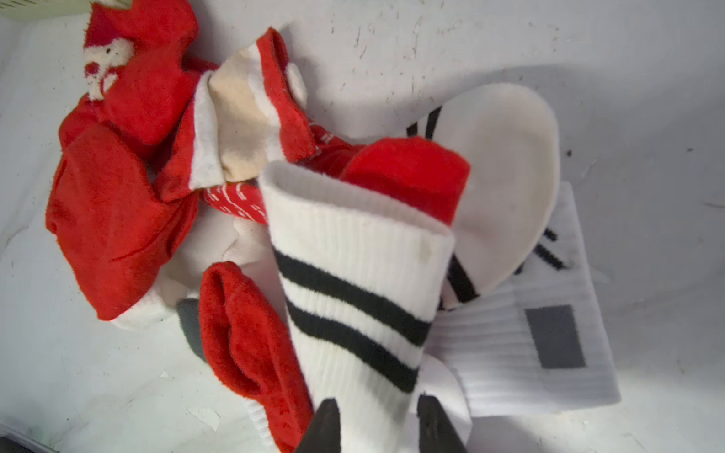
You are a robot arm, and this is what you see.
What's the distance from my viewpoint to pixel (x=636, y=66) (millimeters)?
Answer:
111 millimeters
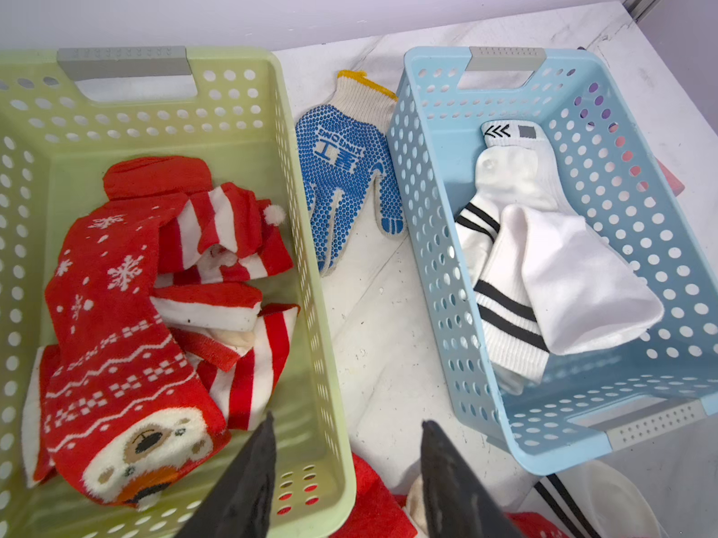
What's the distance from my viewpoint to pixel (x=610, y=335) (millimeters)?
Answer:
222 millimeters
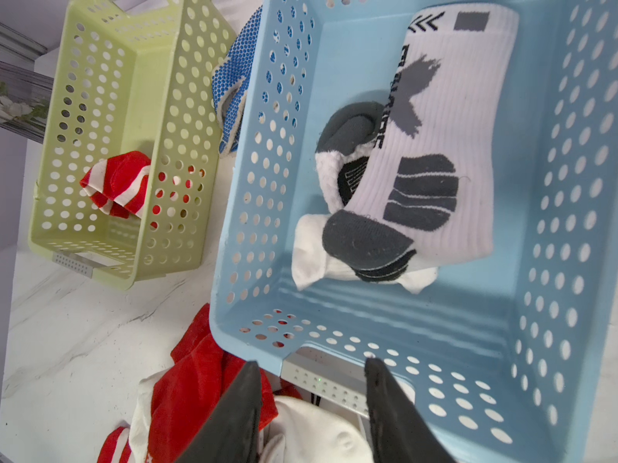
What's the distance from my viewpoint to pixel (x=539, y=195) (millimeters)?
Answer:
177 millimeters
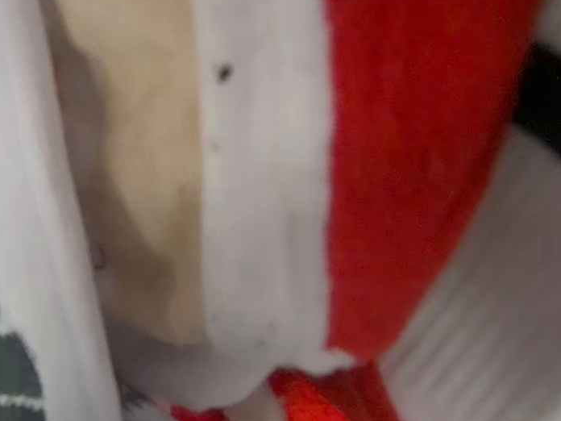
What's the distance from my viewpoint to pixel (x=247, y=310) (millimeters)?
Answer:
71 millimeters
